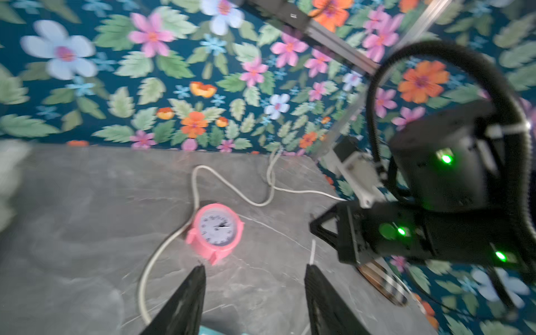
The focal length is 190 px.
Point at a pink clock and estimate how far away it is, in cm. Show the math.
Position in the image: (215, 233)
Opposite edges: (195, 216), (234, 247)
Span in the image = sqrt((234 - 195)^2 + (247 - 216)^2) = 50 px
True span ≈ 9.9 cm
Depth = focal length * true span / span in the image = 190 * 9.9 / 50 = 37.6 cm
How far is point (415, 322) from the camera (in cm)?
51.6
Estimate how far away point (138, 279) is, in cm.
30.8
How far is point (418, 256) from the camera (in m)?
0.173
